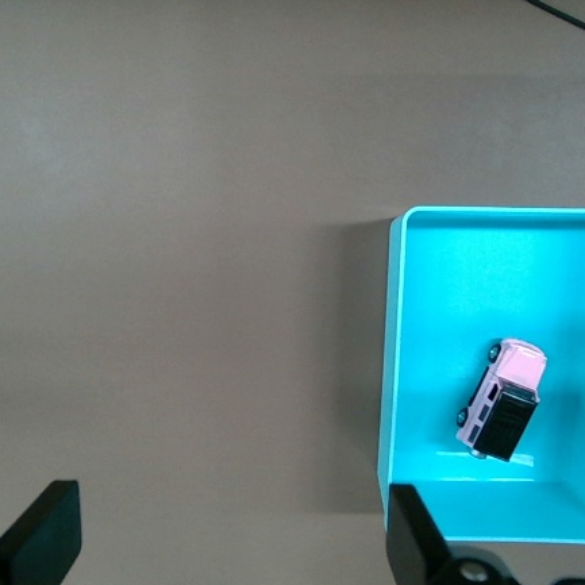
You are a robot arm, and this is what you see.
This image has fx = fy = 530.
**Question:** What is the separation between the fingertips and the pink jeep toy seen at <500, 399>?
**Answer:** 407 mm.

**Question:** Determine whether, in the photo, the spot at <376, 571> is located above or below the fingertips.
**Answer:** Below.

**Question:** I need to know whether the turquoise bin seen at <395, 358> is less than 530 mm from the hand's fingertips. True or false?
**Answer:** True.

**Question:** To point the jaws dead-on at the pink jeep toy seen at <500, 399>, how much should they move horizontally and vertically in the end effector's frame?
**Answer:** 232 mm to the right, 69 mm down.

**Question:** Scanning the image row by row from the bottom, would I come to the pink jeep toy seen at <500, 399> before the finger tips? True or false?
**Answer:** False.

